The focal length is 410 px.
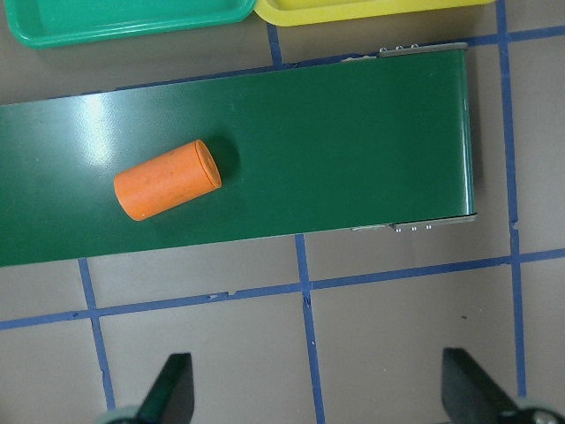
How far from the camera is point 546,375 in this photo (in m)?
0.480

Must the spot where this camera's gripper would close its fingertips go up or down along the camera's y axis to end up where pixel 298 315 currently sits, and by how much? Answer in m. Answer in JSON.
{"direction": "down", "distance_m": 0.061}

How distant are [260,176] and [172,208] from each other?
0.291 ft

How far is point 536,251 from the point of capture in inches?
18.03

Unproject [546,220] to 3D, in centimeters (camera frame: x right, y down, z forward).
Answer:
(28.9, 0.9, 45.3)

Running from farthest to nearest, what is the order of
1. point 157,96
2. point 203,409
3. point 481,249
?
point 203,409, point 481,249, point 157,96

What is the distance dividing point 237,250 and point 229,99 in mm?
170

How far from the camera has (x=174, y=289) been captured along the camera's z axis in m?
0.467

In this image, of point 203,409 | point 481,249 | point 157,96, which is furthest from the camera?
point 203,409

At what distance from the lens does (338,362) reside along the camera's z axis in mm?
479

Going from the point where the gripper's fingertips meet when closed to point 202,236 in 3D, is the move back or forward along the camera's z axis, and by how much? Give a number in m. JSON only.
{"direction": "forward", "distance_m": 0.227}

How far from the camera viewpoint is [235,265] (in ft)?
1.518

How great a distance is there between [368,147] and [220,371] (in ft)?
1.011

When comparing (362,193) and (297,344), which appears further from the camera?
(297,344)

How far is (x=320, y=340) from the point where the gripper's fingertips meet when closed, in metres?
0.329

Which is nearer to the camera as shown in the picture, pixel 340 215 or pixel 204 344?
pixel 340 215

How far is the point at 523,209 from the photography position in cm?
45.1

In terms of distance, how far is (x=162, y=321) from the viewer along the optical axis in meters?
0.472

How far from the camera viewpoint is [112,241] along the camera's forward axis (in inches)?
15.28

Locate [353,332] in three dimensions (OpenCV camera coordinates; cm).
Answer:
(8.0, 13.9, 47.3)

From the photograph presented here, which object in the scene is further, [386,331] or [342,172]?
[386,331]

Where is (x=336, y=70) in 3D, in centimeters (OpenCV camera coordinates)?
(4.7, -12.6, 36.6)

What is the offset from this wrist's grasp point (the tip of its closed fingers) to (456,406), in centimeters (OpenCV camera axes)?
(4.4, 0.6, -2.7)

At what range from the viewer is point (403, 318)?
471mm

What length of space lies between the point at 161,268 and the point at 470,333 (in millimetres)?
362

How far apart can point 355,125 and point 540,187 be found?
23.4 centimetres

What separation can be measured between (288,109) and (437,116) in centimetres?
13.5
